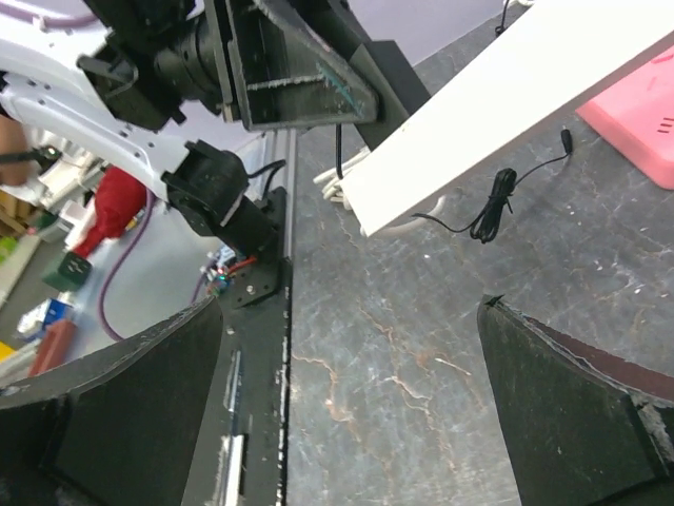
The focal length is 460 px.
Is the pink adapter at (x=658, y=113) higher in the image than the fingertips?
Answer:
Yes.
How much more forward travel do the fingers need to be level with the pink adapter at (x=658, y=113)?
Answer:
22.0 centimetres from the fingertips.
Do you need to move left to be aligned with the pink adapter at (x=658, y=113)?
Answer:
No.
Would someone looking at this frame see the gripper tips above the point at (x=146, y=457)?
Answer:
Yes.
